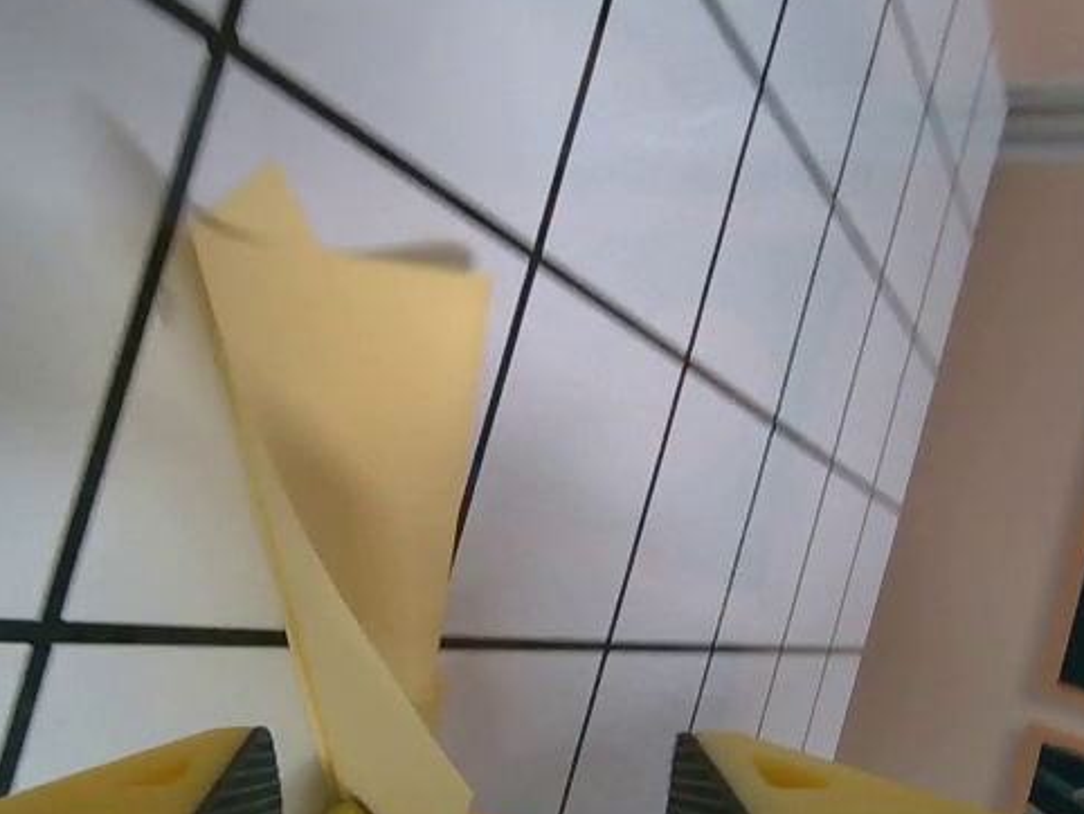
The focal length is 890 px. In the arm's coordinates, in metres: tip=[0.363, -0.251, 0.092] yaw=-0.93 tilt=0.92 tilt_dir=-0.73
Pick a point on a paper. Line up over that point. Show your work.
Paper: at (347, 351)
Spot straight below the gripper: (66, 565)
Offset right in the image ≈ 0.063 m
Offset up in the image ≈ 0.026 m
Image right, in the arm's axes = (cos(yaw), sin(yaw)) = (cos(-0.93), sin(-0.93)) = (0.598, -0.802)
Image up, in the arm's axes = (-sin(yaw), cos(yaw)) = (0.802, 0.598)
Move = offset right × image right + offset up × image up = 0.063 × (0.598, -0.802) + 0.026 × (0.802, 0.598) = (0.059, -0.035) m
Goal = tip + move = (0.363, -0.251) + (0.059, -0.035) = (0.422, -0.286) m
Distance to move = √(0.059² + (-0.035)²) = 0.069 m
Already lined up (within 0.02 m)? 0.069 ≥ 0.02, so no
